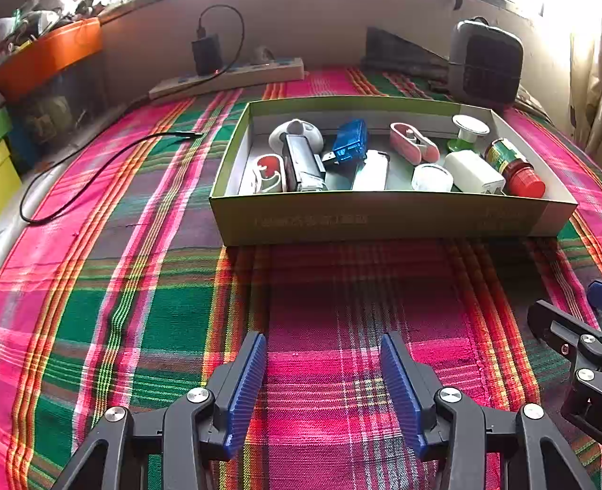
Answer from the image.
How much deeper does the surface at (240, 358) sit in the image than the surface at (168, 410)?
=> 28mm
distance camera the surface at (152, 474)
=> 84mm
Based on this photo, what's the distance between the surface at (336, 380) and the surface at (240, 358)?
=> 44mm
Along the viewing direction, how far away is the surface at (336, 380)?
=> 112mm
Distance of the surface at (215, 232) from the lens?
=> 176mm
